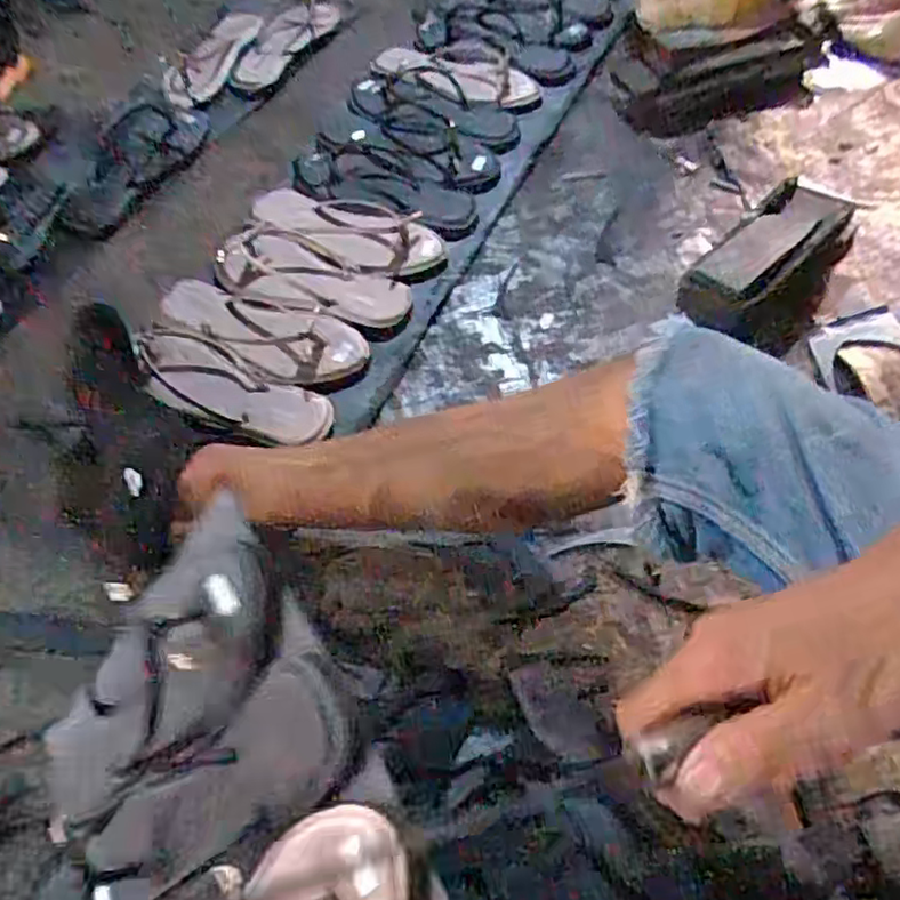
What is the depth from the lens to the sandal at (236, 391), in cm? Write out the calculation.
Opposite edges: (134, 341), (328, 434)
Real size across the view ≈ 20.5 cm
Size in the image = sqrt((328 - 134)^2 + (434 - 341)^2) = 215 px
Focal length ≈ 770 px
Distance from the camera = focal length * real size / size in the image = 770 * 20.5 / 215 = 73.4 cm
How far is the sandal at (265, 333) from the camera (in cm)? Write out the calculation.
Opposite edges: (160, 308), (367, 364)
Real size across the view ≈ 21.5 cm
Size in the image = sqrt((367 - 160)^2 + (364 - 308)^2) = 214 px
Distance from the camera = focal length * real size / size in the image = 770 * 21.5 / 214 = 77.4 cm
